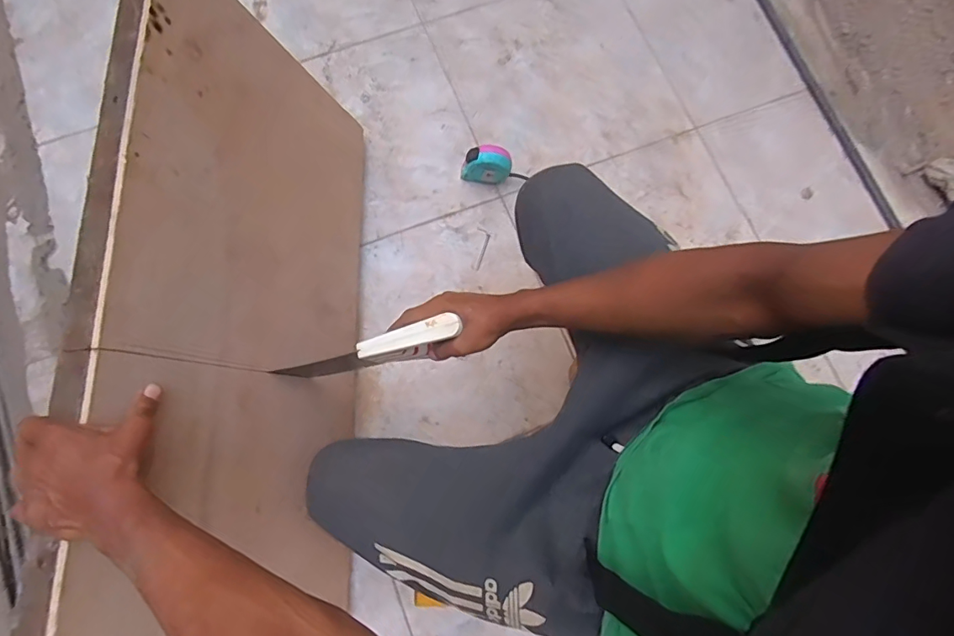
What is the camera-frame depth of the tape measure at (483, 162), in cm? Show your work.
Edge pixels: (462, 164), (512, 164)
Real size parallel to the image plane ≈ 8.8 cm
Size in pixels = 512 − 462 = 50 px
Focal length ≈ 480 px
Depth = focal length × real size ÷ size in pixels = 480 × 8.8 ÷ 50 = 84.5 cm
